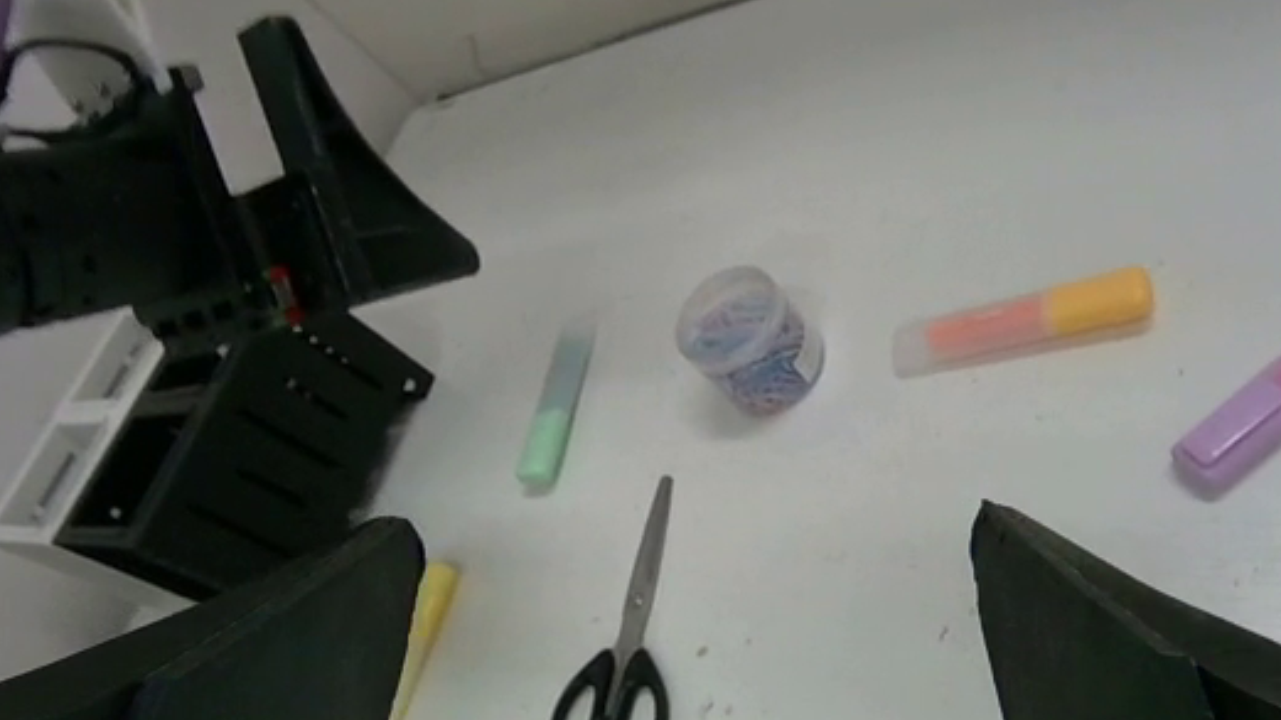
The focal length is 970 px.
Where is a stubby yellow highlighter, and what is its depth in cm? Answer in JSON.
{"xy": [1112, 301], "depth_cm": 41.1}
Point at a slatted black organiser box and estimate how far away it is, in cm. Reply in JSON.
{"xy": [244, 460], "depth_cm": 56.3}
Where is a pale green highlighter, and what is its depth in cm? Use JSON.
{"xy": [539, 463], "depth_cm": 55.4}
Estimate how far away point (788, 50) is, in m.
0.668
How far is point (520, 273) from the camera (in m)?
0.696
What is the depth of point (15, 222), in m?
0.281
